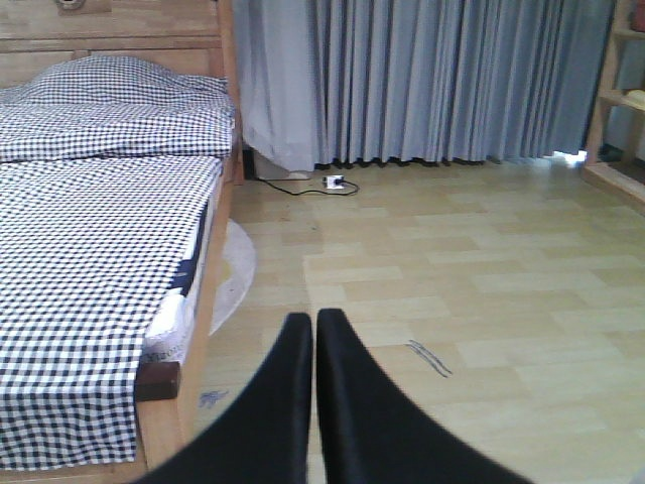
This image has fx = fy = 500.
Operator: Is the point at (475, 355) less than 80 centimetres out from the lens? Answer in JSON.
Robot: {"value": false}
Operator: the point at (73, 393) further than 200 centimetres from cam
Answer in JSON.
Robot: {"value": false}
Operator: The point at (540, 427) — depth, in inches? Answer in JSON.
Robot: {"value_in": 51.0}
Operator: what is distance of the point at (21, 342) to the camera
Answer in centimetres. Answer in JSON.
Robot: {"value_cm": 85.1}
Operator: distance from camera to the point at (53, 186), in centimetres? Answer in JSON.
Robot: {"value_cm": 147.0}
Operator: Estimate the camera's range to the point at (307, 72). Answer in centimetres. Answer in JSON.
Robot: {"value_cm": 271.8}
